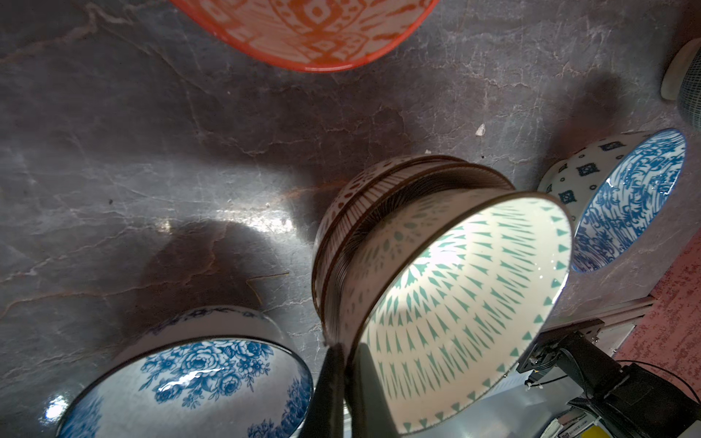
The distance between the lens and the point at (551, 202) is 9 centimetres.
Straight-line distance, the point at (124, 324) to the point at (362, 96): 20 centimetres.
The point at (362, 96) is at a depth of 15 centimetres.
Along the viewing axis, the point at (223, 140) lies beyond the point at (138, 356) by 3 centimetres.
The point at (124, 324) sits 15 centimetres from the camera.
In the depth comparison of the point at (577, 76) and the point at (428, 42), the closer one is the point at (428, 42).
